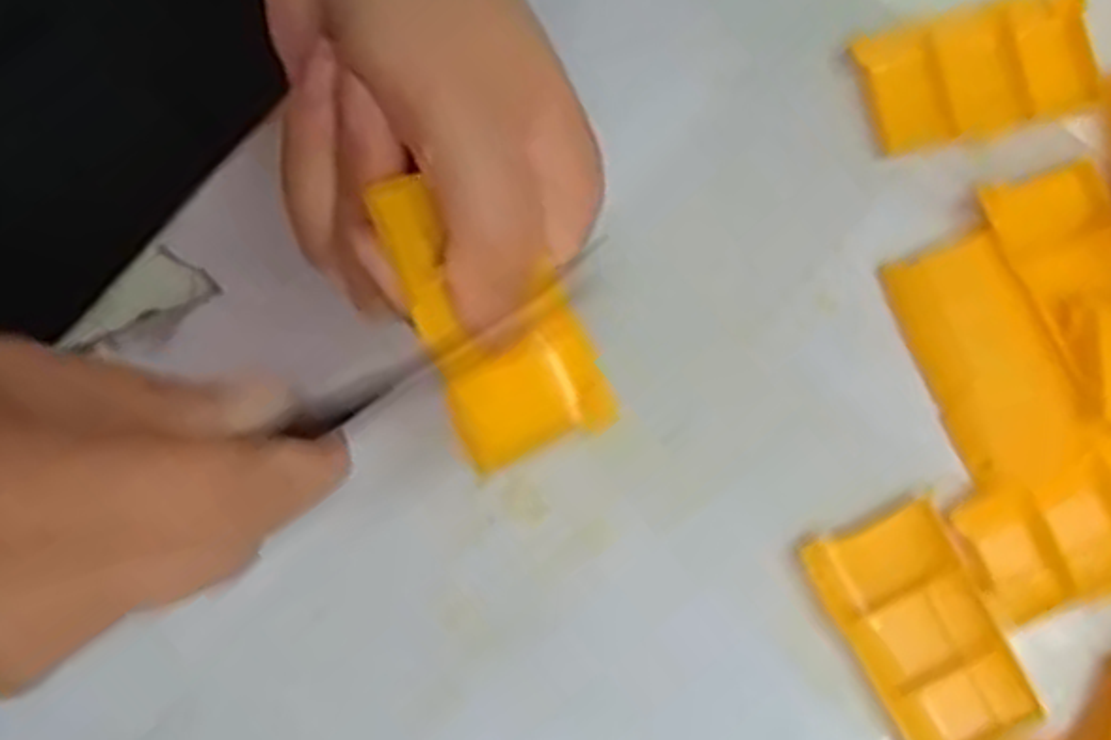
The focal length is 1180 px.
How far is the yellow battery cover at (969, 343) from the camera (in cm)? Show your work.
Edge pixels: (930, 248), (1043, 474)
True size ~ 6.7 cm
Size in pixels = sqrt((1043 - 930)**2 + (474 - 248)**2) = 253 px
Depth = focal length * true size / size in pixels = 1180 * 6.7 / 253 = 31.2 cm
